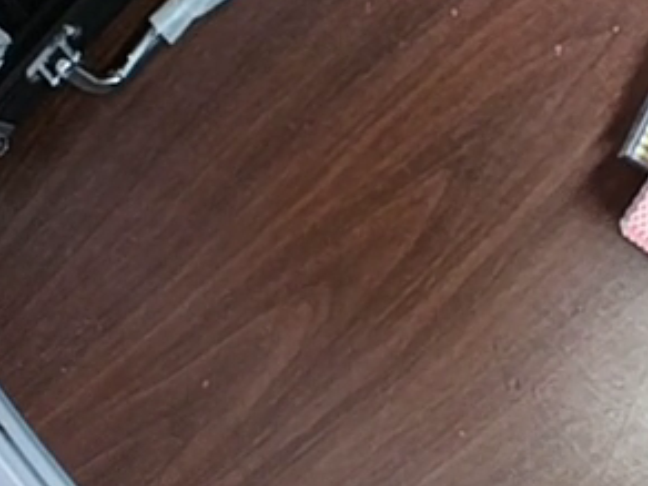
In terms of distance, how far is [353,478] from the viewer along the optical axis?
0.344 m

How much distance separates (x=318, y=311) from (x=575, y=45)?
168 millimetres

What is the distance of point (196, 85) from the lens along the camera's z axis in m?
0.348

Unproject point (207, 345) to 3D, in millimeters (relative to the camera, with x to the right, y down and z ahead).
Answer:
(-56, 49, 355)

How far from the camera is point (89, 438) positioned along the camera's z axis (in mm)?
372

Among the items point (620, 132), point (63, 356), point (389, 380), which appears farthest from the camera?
point (63, 356)

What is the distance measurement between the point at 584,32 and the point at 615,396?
6.54 inches

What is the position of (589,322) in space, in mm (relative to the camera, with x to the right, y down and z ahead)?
(118, 37, 318)

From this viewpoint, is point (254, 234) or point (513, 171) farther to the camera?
point (254, 234)

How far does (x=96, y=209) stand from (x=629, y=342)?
0.860 ft

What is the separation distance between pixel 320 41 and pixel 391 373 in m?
0.156

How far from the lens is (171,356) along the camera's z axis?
1.179ft

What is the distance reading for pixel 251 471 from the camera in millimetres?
355

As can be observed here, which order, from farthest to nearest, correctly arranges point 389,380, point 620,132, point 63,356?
point 63,356 > point 389,380 > point 620,132

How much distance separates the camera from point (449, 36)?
12.72 inches

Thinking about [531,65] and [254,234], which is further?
[254,234]

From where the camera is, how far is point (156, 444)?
365 millimetres

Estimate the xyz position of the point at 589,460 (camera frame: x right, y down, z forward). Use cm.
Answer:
(12.0, 10.3, 32.1)

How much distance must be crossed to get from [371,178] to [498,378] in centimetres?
10.7

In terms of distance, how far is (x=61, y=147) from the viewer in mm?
365

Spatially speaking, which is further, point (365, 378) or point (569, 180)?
point (365, 378)

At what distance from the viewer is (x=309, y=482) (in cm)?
34.9

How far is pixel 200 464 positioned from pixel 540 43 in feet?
0.849
